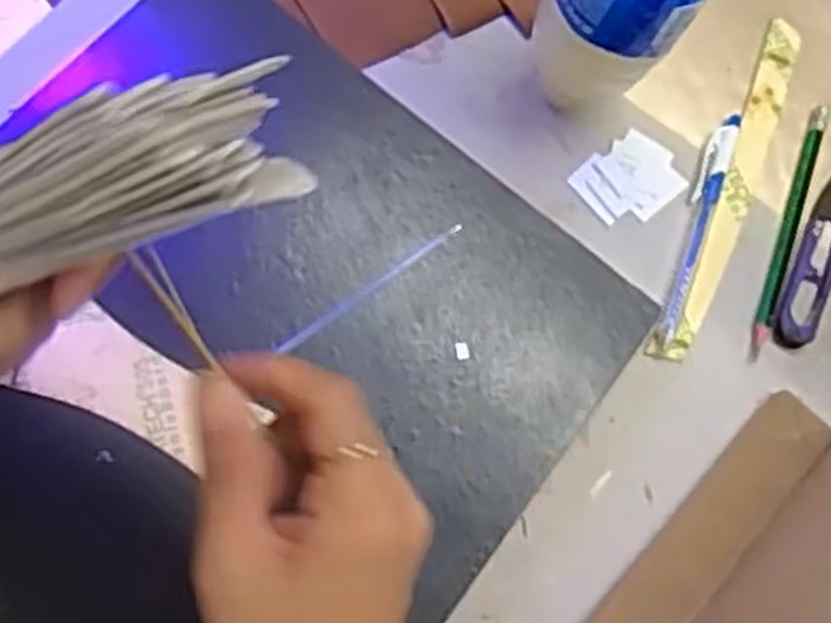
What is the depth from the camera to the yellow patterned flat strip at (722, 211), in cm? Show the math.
Edges: (785, 21), (662, 359)
Physical span across the view ≈ 18.6 cm
Span in pixels = √((785 - 662)² + (359 - 21)²) = 360 px
Focal length ≈ 1020 px
Depth = focal length × physical span / span in pixels = 1020 × 18.6 / 360 = 52.7 cm
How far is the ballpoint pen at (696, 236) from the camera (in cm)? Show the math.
Edges: (728, 115), (665, 359)
Physical span across the view ≈ 12.8 cm
Span in pixels = √((728 - 665)² + (359 - 115)²) = 252 px
Depth = focal length × physical span / span in pixels = 1020 × 12.8 / 252 = 51.8 cm
